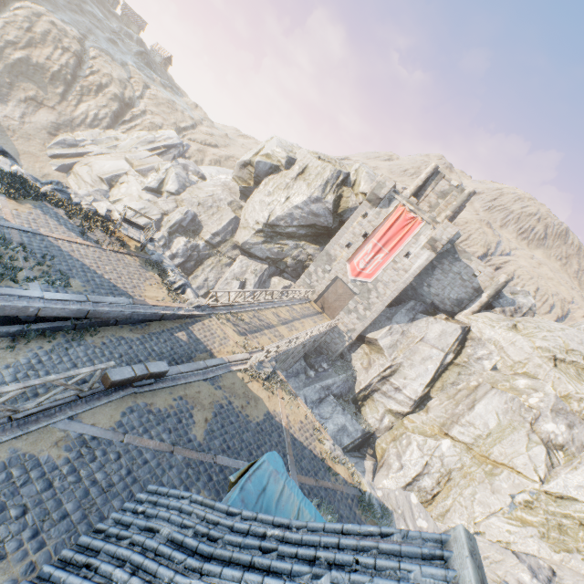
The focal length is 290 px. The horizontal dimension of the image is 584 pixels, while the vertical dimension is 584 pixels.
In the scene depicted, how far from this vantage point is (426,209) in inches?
1117

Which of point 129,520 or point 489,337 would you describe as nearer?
point 129,520

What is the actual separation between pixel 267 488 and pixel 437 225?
28.2 meters

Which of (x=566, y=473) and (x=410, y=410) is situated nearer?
(x=566, y=473)

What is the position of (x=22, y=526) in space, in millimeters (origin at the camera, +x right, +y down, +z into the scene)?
(-5075, 4405, 5496)

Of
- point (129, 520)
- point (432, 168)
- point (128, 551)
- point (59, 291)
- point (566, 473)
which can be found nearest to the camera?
point (128, 551)

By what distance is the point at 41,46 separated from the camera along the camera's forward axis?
137 ft

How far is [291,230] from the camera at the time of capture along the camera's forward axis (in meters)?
33.6

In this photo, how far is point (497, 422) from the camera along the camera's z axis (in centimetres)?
2058

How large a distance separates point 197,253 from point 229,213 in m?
7.01

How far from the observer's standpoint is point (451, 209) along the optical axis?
104 feet

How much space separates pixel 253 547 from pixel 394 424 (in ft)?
85.8

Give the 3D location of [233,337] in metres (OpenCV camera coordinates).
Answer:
(-3.14, 2.41, 15.59)

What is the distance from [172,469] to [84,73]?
62775 millimetres

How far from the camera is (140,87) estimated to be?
57188 mm

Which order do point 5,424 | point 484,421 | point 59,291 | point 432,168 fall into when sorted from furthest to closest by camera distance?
point 432,168 → point 484,421 → point 59,291 → point 5,424

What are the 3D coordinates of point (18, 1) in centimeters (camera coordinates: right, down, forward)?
(-4124, -4386, 4406)

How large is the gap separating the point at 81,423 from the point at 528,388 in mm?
27530

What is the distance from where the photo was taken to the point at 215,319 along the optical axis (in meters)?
15.9

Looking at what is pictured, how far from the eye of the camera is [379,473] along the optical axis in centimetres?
2192

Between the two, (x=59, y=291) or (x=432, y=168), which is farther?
(x=432, y=168)

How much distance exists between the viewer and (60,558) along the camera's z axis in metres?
3.06

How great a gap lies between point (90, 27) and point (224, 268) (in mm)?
64525
